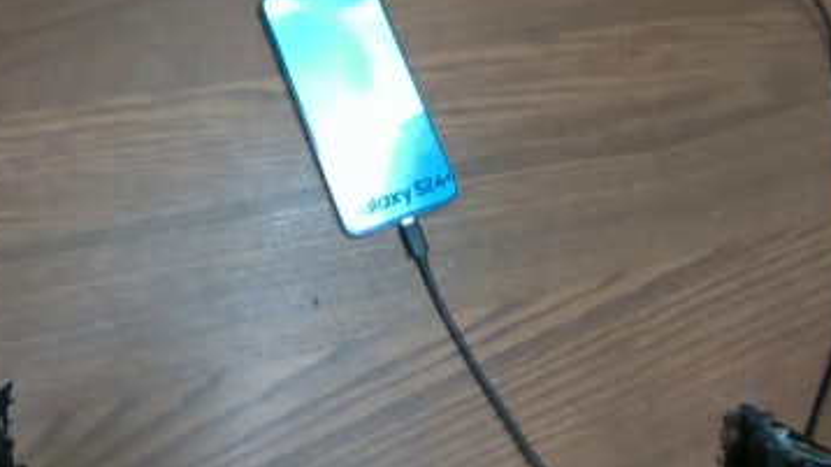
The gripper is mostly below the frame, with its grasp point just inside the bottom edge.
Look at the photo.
**How far is the phone located at (365, 121) from where the picture was taken in m?**
0.456 metres.

